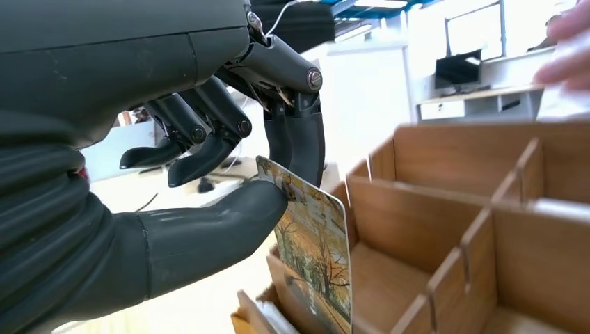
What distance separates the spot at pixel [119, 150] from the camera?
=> It's 148cm away.
